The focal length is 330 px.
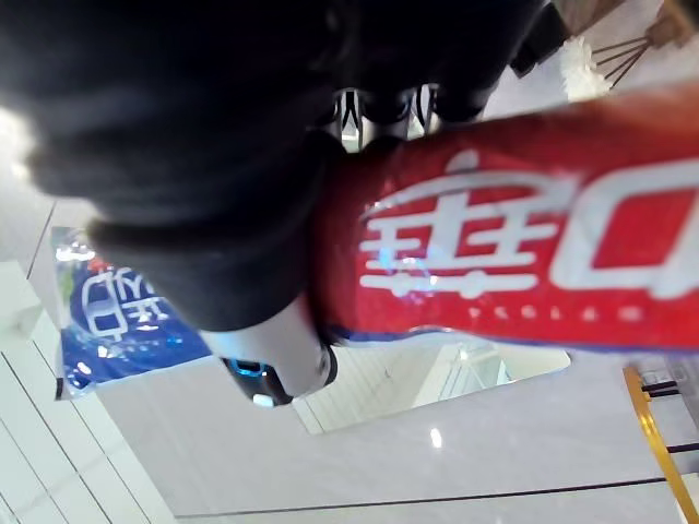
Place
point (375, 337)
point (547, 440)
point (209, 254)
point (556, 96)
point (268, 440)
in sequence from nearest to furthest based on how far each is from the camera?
1. point (209, 254)
2. point (375, 337)
3. point (556, 96)
4. point (547, 440)
5. point (268, 440)

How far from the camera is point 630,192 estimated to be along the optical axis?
0.05 metres

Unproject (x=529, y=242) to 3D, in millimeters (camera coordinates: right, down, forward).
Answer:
(33, -5, 57)

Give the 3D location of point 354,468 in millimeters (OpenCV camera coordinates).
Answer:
(32, 432, 726)

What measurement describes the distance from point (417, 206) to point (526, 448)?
60.5 cm

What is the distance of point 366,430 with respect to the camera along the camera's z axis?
0.68 m

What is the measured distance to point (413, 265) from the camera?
0.223ft

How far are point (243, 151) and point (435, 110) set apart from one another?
0.260ft

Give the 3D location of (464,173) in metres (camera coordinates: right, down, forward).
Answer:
(0.023, -0.018, 0.061)

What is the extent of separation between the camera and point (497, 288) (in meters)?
0.06

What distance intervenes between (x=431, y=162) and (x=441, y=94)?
0.04 meters

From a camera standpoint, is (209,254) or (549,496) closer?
(209,254)

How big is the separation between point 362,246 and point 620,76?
1.422 ft

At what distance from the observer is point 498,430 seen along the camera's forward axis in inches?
21.00

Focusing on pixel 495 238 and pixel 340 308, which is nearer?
pixel 495 238

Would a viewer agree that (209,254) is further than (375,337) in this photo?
No

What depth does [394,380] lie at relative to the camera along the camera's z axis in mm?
621

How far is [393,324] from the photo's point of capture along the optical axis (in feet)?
0.24

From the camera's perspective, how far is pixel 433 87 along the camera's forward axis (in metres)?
0.09

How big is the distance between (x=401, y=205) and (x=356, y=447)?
2.457 feet

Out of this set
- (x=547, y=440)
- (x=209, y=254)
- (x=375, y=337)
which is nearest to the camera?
(x=209, y=254)

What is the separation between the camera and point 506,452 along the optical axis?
1.767ft
